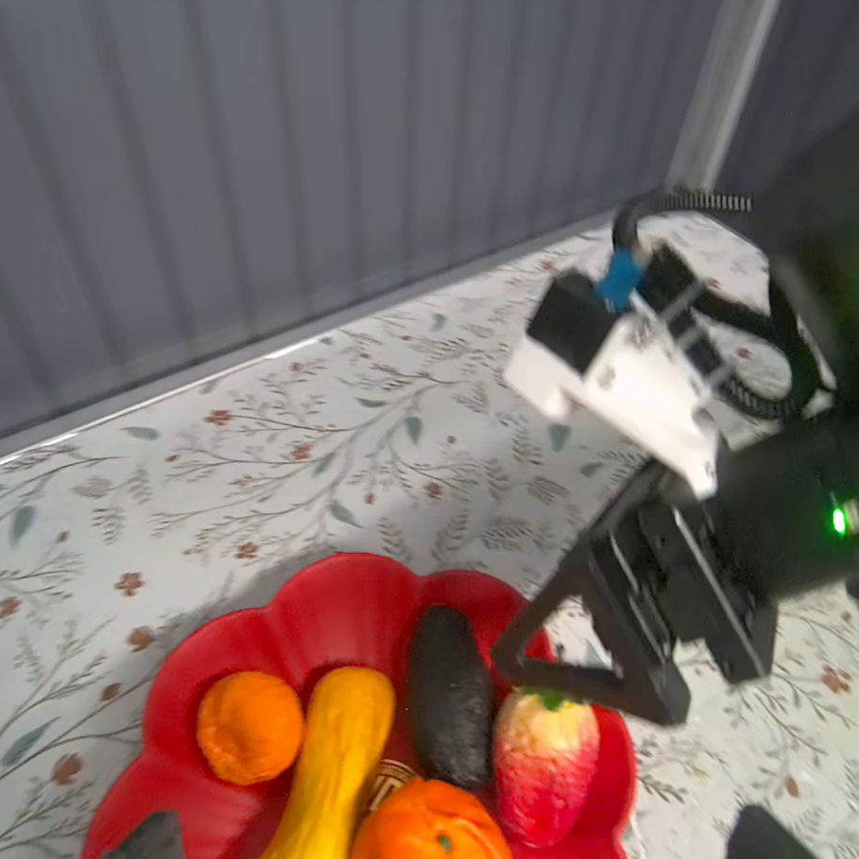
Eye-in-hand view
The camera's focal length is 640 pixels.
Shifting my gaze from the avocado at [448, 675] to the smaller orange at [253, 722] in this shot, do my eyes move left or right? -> left
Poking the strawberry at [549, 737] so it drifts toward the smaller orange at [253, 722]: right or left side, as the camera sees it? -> right
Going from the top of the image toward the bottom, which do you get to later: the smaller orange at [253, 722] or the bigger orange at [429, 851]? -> the bigger orange
